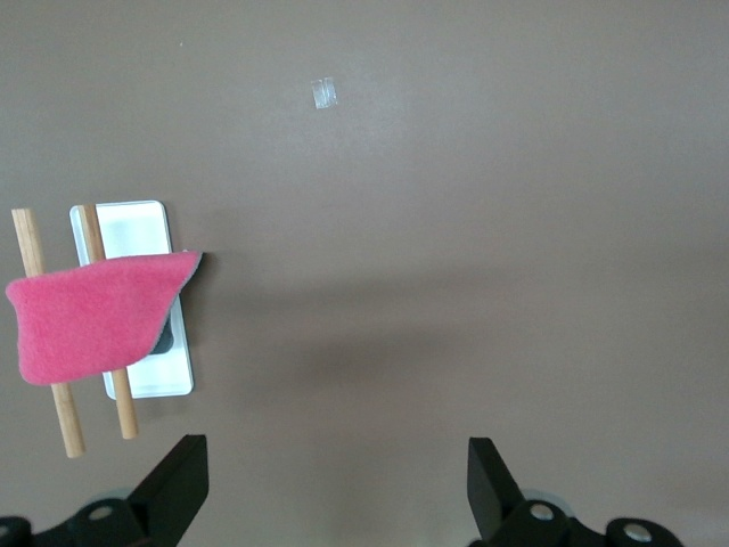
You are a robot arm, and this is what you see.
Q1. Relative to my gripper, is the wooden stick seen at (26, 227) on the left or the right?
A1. Left.

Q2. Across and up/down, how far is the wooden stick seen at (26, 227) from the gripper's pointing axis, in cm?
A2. 28.8 cm to the left and 8.7 cm up.

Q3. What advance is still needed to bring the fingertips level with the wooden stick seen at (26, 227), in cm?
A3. 22.5 cm.

